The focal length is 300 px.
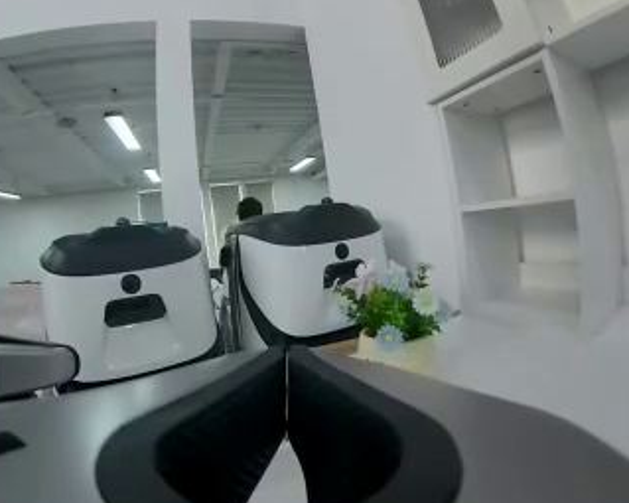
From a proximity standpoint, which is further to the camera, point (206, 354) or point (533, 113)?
point (206, 354)

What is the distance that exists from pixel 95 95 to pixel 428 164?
3207 millimetres

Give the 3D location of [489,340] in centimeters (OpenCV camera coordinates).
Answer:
(33.0, 17.3, 52.4)

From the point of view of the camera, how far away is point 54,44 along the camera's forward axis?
119.2 centimetres

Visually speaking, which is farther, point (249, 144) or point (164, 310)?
point (249, 144)

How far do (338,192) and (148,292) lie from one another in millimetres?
1175

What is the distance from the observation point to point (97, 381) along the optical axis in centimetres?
67.0

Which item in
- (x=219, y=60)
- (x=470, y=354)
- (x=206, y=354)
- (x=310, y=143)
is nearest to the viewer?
(x=470, y=354)

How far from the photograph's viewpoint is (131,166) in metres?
3.956

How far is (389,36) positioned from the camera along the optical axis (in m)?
0.992

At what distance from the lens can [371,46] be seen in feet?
3.643

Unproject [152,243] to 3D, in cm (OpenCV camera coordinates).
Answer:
(-46.3, -1.4, 78.8)

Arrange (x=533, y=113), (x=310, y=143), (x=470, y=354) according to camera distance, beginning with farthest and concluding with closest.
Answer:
1. (x=310, y=143)
2. (x=533, y=113)
3. (x=470, y=354)

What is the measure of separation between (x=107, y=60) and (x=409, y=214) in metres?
2.634

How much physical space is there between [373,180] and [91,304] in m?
1.170

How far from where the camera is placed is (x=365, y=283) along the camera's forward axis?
19.21 inches

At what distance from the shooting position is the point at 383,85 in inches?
43.36

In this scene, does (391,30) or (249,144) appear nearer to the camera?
(391,30)

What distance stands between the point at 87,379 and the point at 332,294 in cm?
75.4

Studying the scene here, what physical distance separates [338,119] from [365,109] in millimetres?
285

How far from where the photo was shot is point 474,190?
25.78 inches

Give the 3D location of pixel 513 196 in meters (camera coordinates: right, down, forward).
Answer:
(0.538, -0.135, 0.722)

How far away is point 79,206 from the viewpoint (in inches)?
155.79
